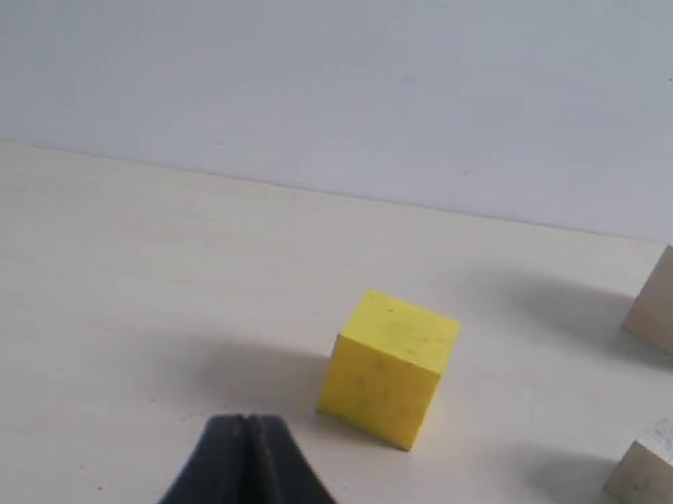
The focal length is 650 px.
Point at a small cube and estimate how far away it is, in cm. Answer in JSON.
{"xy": [639, 484], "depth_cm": 36.9}
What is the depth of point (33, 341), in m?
0.42
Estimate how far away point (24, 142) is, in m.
0.67
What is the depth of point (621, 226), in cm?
69.8
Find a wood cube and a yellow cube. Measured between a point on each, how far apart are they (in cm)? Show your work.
Wood cube: pixel (651, 315), depth ≈ 52.4 cm
Yellow cube: pixel (390, 355), depth ≈ 36.0 cm
Difference across the image ≈ 24.2 cm
Depth difference = 52.4 - 36.0 = 16.4 cm
Total distance = √(difference across the image² + depth difference²) = √(24.2² + 16.4²) = 29.2 cm
